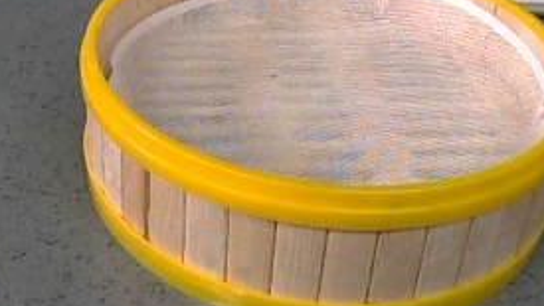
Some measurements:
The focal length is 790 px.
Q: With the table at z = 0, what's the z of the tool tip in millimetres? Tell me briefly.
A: The tips are 159 mm up.
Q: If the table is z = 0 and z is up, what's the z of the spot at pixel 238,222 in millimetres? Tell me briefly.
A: It's 45 mm up.
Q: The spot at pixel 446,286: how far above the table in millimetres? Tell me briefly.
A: Its height is 18 mm.
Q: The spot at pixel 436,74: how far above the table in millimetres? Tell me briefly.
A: Its height is 31 mm.
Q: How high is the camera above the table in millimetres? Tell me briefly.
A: The camera is at 230 mm.
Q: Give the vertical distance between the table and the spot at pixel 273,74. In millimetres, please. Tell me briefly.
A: It's 29 mm up.
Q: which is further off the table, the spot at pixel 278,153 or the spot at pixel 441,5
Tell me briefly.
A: The spot at pixel 441,5 is higher.
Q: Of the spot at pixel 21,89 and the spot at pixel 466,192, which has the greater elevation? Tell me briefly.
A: The spot at pixel 466,192 is higher.
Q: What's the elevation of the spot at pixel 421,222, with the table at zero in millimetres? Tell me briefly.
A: It's 54 mm up.
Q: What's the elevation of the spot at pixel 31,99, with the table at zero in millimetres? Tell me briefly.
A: Its height is 0 mm.
